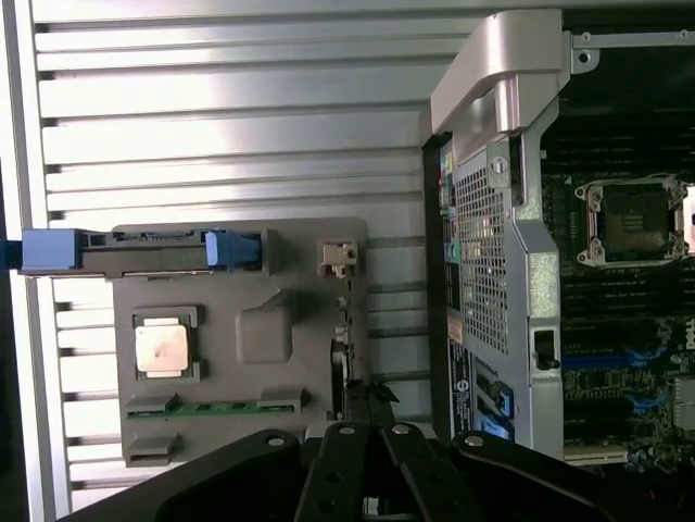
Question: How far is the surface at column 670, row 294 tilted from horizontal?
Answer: approximately 1°

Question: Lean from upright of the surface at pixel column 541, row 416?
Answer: approximately 88°

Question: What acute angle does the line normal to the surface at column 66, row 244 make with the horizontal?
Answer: approximately 85°

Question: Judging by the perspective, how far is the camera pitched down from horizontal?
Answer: approximately 88°

